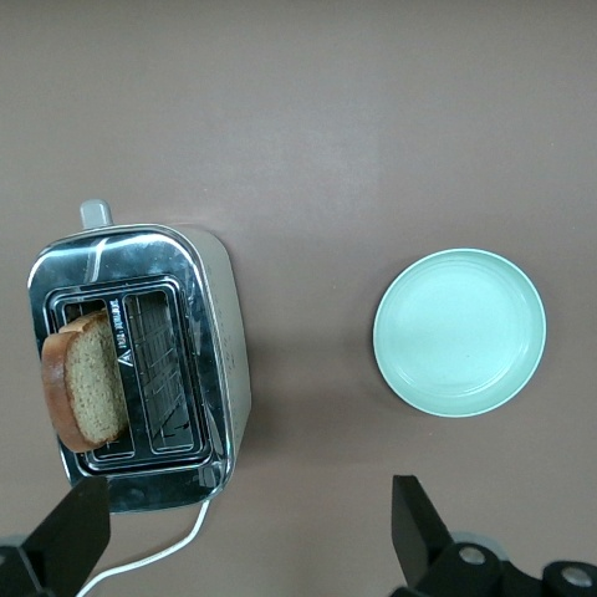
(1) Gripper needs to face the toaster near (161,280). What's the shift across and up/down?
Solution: Left by 8.9 cm; up by 6.1 cm.
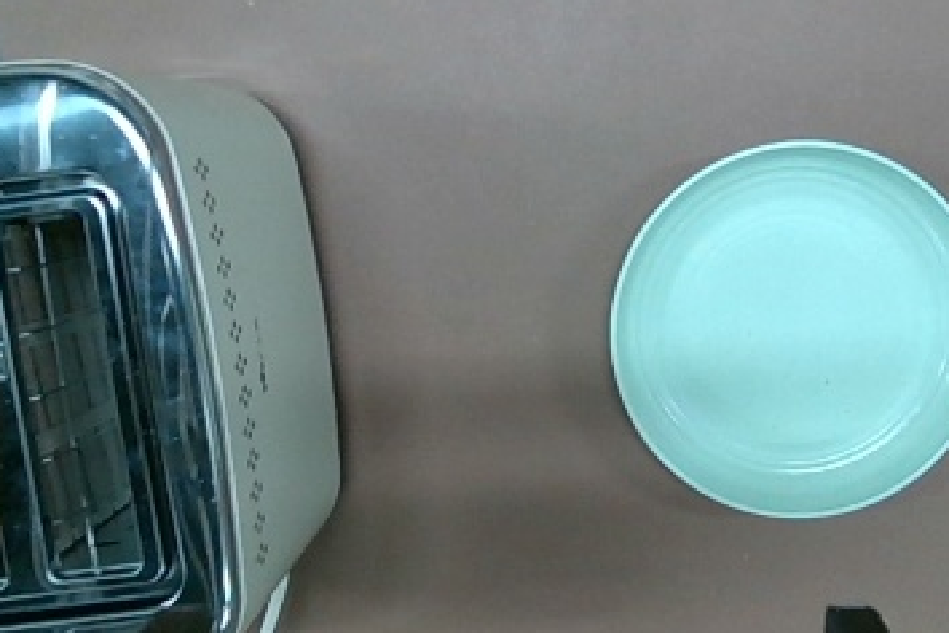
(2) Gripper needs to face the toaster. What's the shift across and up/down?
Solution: Left by 16.2 cm; up by 4.8 cm.
